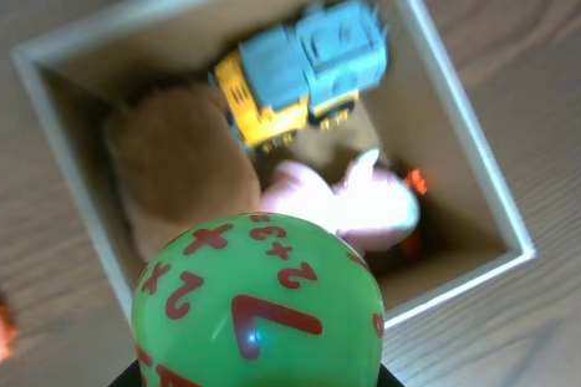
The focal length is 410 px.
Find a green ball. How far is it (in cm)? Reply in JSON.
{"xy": [256, 306], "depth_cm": 6.3}
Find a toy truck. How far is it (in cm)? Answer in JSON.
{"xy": [292, 76], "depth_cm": 22.2}
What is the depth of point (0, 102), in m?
0.29
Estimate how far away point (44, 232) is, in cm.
28.4
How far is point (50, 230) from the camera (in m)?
0.28
